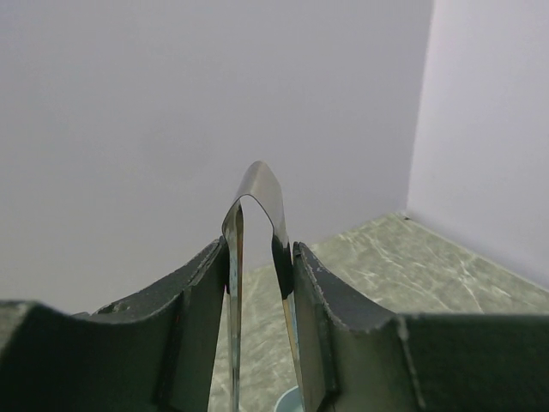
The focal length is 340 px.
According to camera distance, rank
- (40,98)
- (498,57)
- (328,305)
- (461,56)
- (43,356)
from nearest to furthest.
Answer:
(43,356)
(328,305)
(40,98)
(498,57)
(461,56)

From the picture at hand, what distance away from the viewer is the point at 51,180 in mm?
432

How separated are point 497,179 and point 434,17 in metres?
0.33

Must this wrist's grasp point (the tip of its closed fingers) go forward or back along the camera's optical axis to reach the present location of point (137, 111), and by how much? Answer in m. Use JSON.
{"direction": "forward", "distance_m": 0.302}

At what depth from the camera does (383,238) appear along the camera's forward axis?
2.374 ft

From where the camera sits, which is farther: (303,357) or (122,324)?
(303,357)

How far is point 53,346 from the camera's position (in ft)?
0.12

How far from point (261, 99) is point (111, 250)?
329 millimetres

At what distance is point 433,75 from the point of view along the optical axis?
2.216 ft

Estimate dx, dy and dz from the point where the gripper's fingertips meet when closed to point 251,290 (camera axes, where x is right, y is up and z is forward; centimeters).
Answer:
(-3.3, -13.1, 45.8)

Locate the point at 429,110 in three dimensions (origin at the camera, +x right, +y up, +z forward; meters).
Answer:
(0.331, 0.208, 0.708)

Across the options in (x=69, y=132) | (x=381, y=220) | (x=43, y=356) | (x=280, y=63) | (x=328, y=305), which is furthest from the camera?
(x=381, y=220)

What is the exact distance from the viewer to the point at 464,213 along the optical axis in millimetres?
706

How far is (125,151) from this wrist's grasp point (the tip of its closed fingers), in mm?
384

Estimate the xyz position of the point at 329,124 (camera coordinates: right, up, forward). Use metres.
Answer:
(0.105, 0.156, 0.622)

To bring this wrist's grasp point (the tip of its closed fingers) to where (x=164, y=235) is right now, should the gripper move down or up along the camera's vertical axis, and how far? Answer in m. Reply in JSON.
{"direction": "down", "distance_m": 0.027}

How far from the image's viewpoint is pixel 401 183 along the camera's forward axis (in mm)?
798

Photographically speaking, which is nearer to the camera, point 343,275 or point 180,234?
point 180,234

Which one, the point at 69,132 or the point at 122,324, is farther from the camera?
the point at 69,132

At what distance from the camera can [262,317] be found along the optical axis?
0.55 metres

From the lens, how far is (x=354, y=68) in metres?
0.60

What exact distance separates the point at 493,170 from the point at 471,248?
0.584 ft

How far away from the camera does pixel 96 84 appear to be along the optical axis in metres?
0.42

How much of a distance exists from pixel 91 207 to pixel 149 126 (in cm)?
14.0

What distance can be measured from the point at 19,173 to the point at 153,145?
16.6 cm

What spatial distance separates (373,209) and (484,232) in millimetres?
227

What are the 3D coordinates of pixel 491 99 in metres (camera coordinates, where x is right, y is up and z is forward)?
(0.390, 0.195, 0.593)
